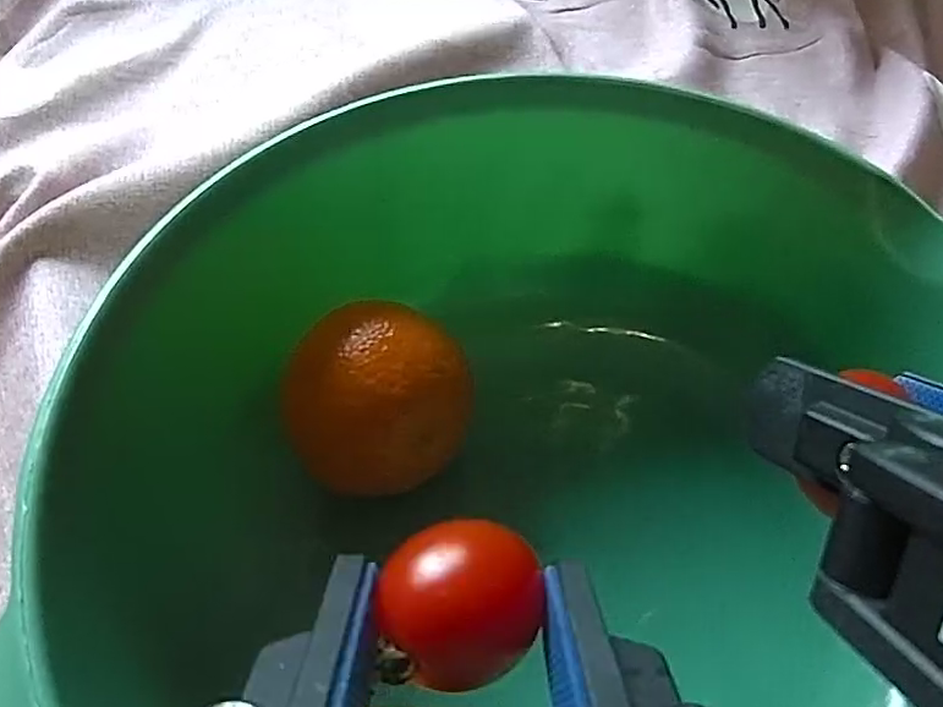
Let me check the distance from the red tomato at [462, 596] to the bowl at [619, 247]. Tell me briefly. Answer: Best guess: 12.5 centimeters.
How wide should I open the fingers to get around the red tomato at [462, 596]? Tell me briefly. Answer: Probably around 2.5 centimeters.
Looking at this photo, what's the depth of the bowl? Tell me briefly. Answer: Roughly 20.1 centimeters from the viewpoint.
